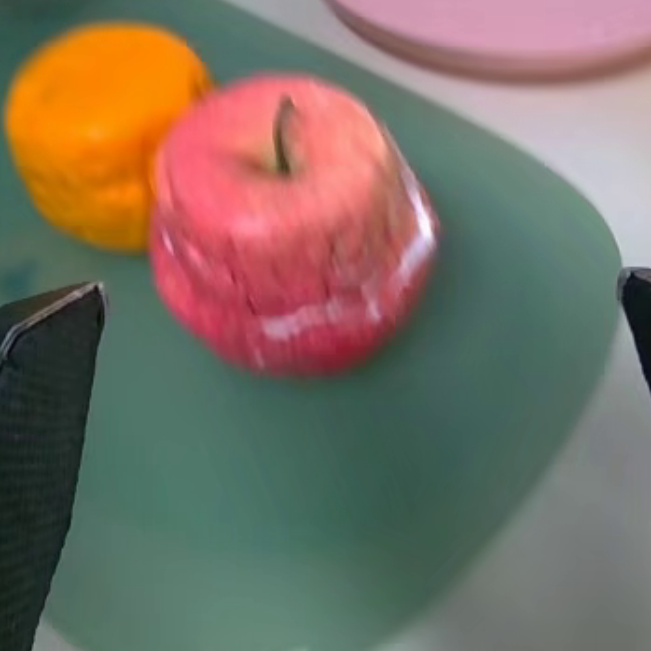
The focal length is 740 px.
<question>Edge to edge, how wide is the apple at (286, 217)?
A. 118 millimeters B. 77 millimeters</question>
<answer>B</answer>
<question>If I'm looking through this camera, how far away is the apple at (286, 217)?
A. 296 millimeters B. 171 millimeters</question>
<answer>B</answer>
